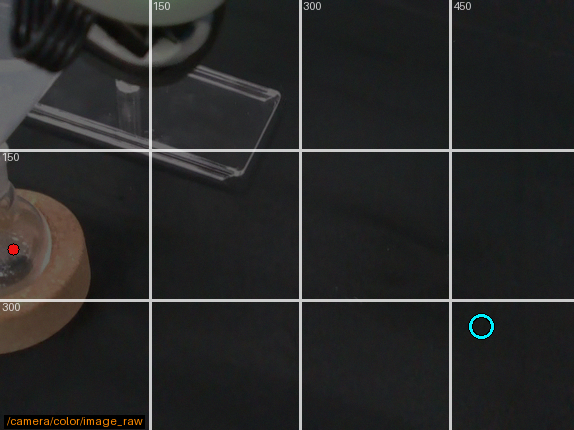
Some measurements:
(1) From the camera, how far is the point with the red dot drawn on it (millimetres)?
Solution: From the lens, the point with the red dot drawn on it is about 248mm away.
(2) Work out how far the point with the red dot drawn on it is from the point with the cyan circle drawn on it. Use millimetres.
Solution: From the point with the red dot drawn on it to the point with the cyan circle drawn on it it is 248mm.
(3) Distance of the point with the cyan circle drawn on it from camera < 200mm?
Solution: no
